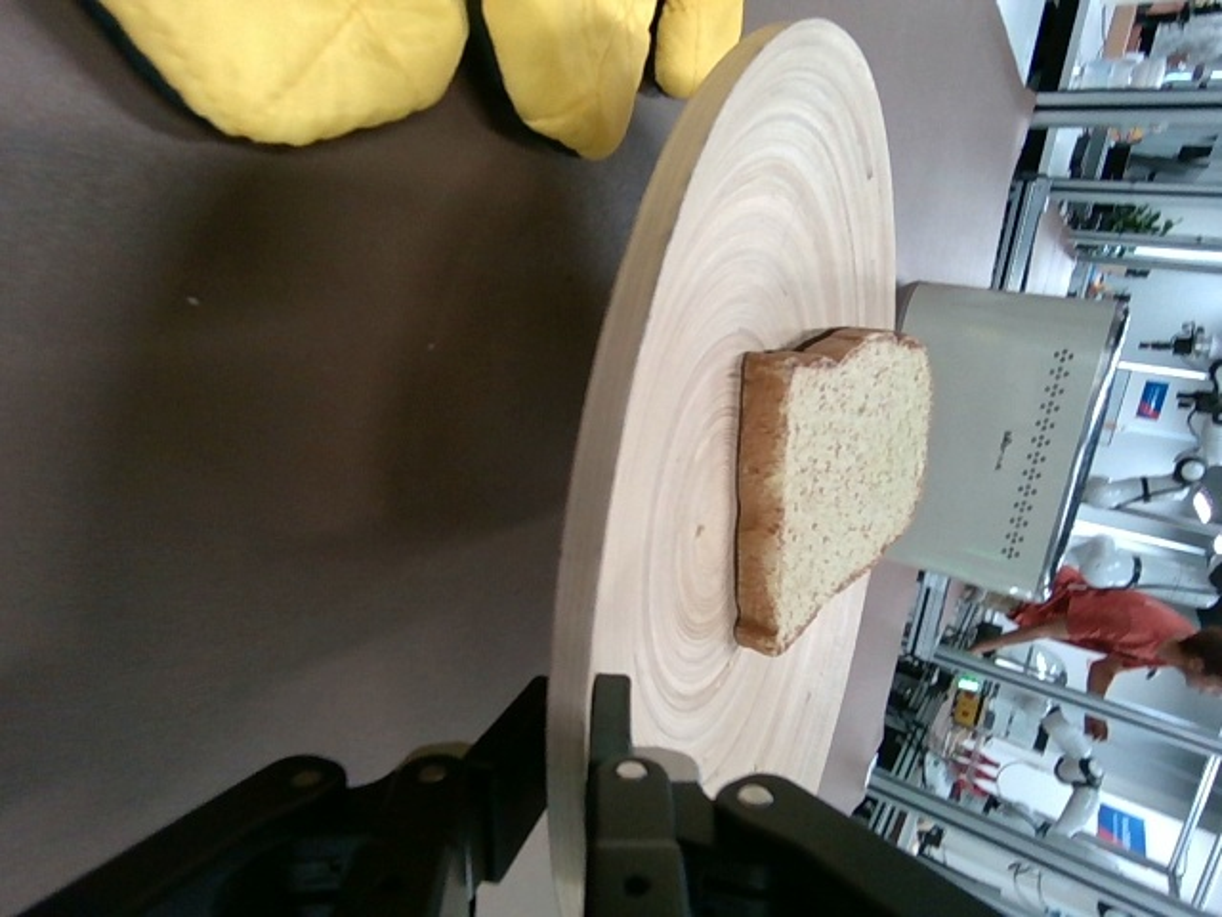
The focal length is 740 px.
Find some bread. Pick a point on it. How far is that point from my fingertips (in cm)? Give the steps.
Where the fingertips would meet: pixel (570, 746), depth ≈ 16.4 cm
Bread: pixel (833, 421), depth ≈ 26.5 cm
Forward = object depth - fingertip depth = 26.5 - 16.4 = 10.1 cm
Right of the fingertips ≈ 8.8 cm
Down from the fingertips ≈ -7.9 cm
Straight-line distance = √(forward² + right² + down²) = √(10.1² + 8.8² + (-7.9)²) = 15.6 cm
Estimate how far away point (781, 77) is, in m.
0.187
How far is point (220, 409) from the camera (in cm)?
15.9
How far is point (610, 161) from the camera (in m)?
0.256
